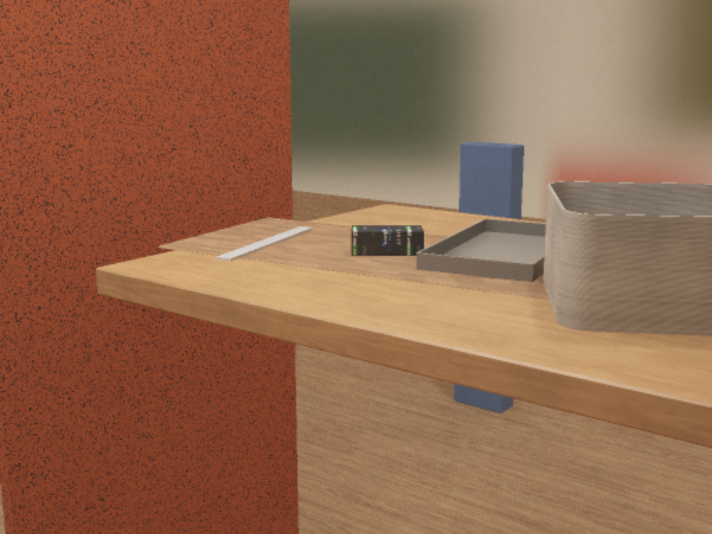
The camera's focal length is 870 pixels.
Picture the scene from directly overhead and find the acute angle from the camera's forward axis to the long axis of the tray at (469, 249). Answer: 26°
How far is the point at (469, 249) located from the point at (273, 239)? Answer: 231 mm
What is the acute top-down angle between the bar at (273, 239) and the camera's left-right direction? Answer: 66°
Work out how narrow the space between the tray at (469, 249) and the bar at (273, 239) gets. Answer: 195 mm
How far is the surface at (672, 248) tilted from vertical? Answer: 0°
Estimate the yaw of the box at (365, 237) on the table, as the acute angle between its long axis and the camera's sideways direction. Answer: 0°
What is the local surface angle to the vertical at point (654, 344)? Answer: 90°
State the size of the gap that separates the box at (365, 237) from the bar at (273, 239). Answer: 94 mm
